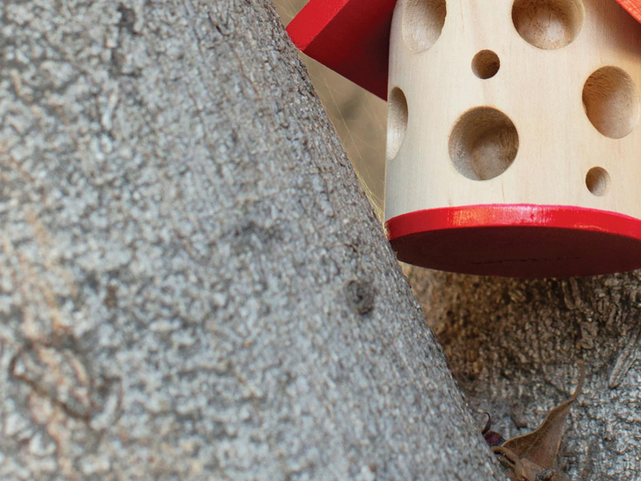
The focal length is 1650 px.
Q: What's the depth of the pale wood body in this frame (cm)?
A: 45.1
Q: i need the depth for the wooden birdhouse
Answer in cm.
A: 45.2
